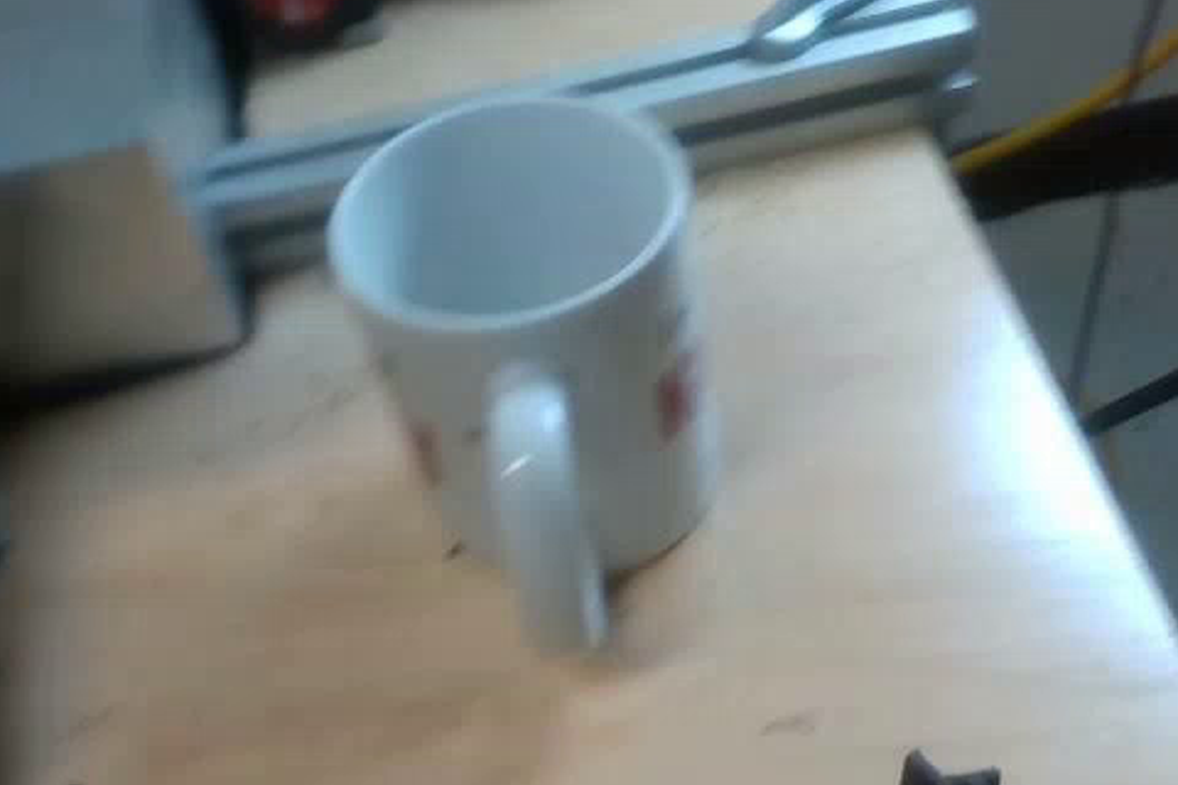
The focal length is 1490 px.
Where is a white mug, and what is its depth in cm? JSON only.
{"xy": [536, 325], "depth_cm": 30.8}
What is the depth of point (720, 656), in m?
0.358
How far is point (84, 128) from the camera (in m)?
0.410
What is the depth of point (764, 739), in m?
0.342
